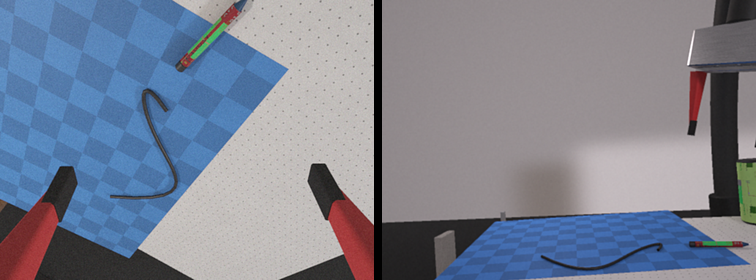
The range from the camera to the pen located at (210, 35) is 0.272 m.
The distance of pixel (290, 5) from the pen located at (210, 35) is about 0.064 m.
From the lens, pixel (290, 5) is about 0.253 m away.
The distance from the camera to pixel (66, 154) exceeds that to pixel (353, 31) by 0.168 m.
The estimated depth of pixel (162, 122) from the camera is 0.355 m.
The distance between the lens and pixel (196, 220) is 0.454 m.
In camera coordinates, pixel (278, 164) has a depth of 0.358 m.
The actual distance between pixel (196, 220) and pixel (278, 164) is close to 0.153 m.
